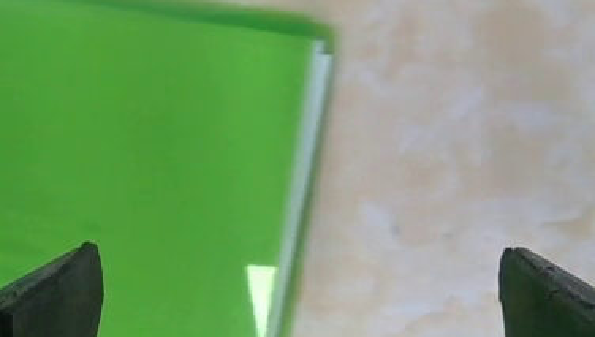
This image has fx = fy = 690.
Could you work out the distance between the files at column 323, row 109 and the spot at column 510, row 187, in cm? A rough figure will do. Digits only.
10

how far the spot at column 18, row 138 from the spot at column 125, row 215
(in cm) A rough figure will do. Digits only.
7

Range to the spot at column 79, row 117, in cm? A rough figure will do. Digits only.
35

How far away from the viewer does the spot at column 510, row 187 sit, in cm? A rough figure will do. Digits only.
33

